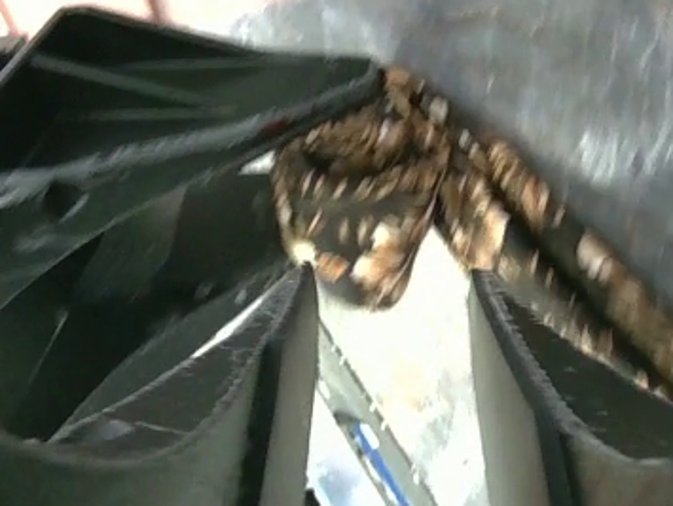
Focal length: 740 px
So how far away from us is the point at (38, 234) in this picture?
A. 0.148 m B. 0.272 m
A
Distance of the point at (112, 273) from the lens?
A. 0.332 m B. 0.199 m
B
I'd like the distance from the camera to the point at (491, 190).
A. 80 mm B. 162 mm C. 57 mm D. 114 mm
B
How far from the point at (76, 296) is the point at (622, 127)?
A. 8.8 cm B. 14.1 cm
B
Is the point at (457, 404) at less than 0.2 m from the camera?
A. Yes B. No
B
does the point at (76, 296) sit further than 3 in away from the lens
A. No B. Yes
B
